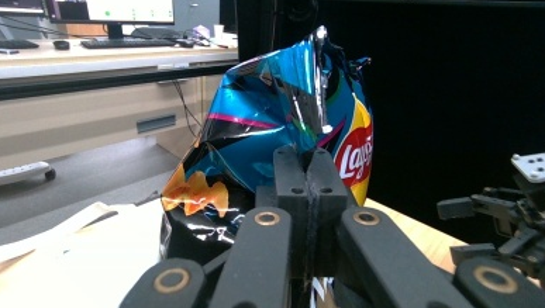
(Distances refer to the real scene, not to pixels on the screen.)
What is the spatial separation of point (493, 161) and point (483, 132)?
106mm

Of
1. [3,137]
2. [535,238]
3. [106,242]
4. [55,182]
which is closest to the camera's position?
[535,238]

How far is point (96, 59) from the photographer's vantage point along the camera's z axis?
3.958 ft

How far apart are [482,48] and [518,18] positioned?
115mm

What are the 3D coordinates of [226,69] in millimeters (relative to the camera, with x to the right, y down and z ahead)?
(-222, -403, 1452)

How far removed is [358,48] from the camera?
129.0cm

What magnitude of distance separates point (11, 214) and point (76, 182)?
32.2 centimetres

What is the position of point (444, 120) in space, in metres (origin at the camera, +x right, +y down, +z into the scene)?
(0.640, -0.126, 1.142)

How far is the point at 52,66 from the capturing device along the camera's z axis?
1.087m

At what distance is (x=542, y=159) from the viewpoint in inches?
12.71

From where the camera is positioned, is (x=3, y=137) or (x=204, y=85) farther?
(x=204, y=85)

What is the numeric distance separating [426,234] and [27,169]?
181.4cm

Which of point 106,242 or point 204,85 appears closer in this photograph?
point 106,242

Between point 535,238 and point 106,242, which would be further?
point 106,242

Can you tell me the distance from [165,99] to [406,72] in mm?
1116

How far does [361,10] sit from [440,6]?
29.5cm

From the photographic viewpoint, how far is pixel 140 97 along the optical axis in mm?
1439

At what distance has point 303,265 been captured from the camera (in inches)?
3.40

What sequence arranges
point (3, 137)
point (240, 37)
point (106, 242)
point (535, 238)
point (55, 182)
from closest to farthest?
point (535, 238) → point (106, 242) → point (3, 137) → point (240, 37) → point (55, 182)

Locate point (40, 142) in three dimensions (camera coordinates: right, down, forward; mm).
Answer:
(-946, -46, 1220)

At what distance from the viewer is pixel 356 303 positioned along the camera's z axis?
67 mm

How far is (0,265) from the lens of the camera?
1.394 feet

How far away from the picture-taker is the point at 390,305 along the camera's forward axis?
0.050 metres
